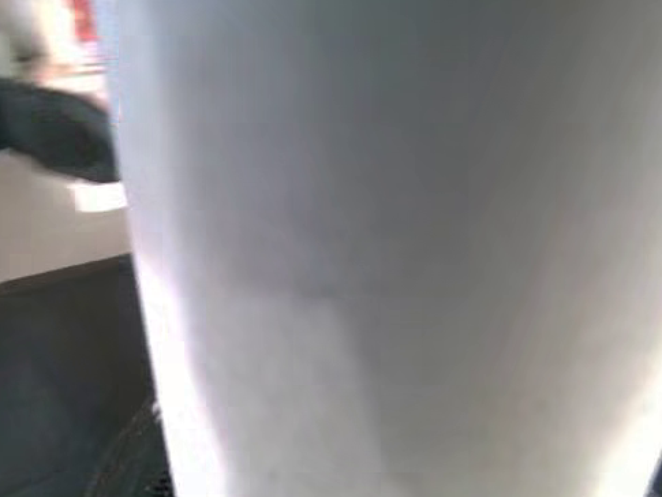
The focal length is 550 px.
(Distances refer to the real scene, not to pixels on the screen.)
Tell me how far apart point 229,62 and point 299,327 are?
0.023 meters

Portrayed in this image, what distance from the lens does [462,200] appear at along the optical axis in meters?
0.045

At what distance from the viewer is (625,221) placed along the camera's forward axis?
0.152ft

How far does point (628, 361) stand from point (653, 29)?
28 millimetres

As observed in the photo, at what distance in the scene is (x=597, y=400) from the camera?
0.174 feet

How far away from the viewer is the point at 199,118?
4.6 cm

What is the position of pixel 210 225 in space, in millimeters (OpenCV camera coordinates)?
(-11, -2, 49)

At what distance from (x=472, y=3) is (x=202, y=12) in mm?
20

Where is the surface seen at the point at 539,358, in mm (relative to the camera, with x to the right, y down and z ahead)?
(19, 10, 50)

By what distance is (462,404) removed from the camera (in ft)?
0.168

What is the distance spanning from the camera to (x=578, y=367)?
51mm

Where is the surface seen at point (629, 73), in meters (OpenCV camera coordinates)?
(0.022, -0.013, 0.043)

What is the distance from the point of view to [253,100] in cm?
4.5

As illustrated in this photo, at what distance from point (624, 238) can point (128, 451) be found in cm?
5.9

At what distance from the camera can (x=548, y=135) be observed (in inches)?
1.71

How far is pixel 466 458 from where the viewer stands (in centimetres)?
5.4

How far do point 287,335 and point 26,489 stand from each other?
221 millimetres
